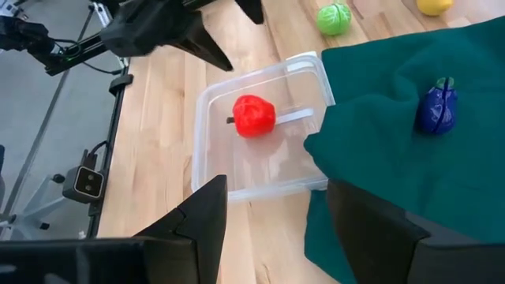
(1) Cutting the photo along a vertical line between the red tomato at 253,118 and the purple eggplant, which half, left or right, would the purple eggplant end up in?
Solution: right
(2) Suppose this photo were printed on window glass so it reads correctly from indoors. Seen from outdoors, is the red tomato at 253,118 to the left or right of the purple eggplant?
Solution: right
